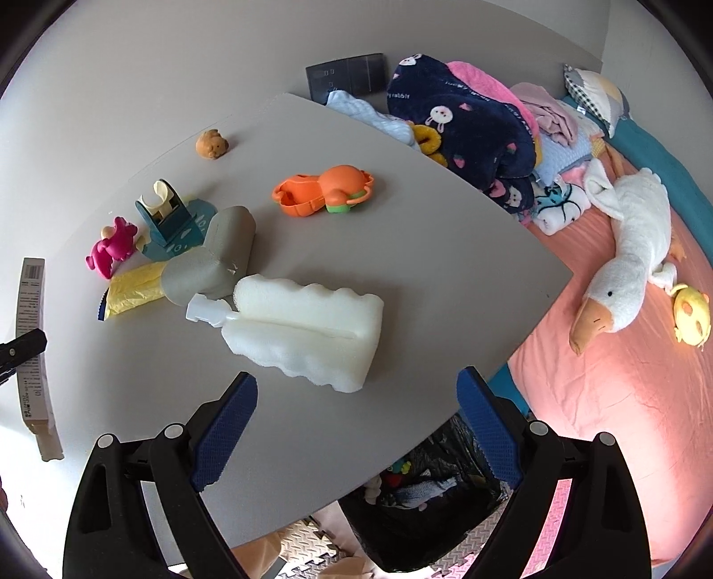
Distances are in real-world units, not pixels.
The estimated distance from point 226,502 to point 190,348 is 4.0 inches.
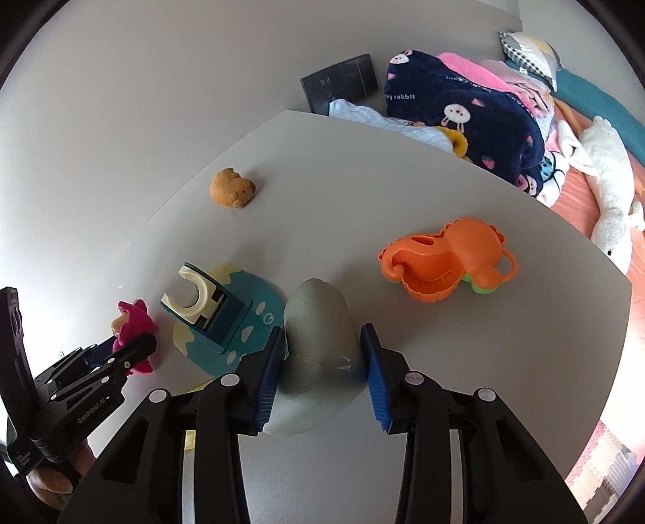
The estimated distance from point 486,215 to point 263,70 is 13.4 inches.
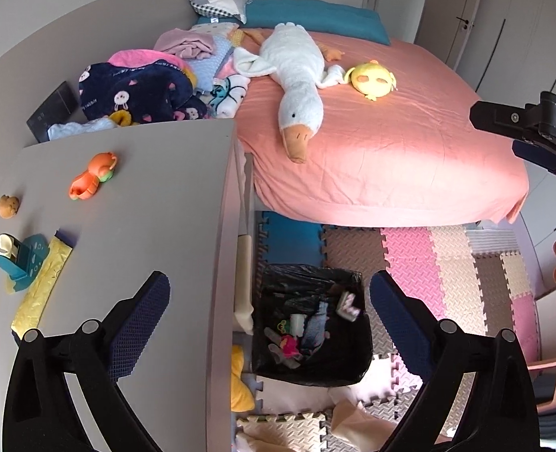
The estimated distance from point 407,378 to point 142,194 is 42.6 inches.
